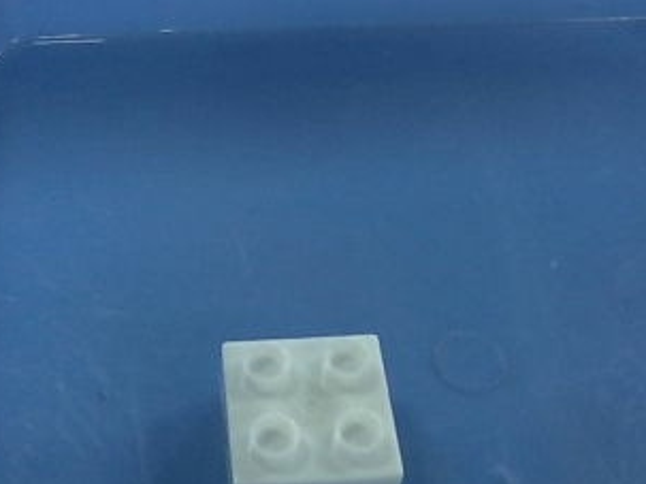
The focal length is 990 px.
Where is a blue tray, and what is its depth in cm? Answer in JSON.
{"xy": [606, 148], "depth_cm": 26.6}
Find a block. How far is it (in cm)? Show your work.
Position in the image: (308, 401)
Opposite edges: (228, 434), (392, 425)
Size in the image = sqrt((392 - 228)**2 + (434 - 425)**2) = 164 px
Real size ~ 3.1 cm
Distance = focal length * real size / size in the image = 990 * 3.1 / 164 = 18.7 cm
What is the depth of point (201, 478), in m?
0.202
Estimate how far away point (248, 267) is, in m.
0.234
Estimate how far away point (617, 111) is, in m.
0.274
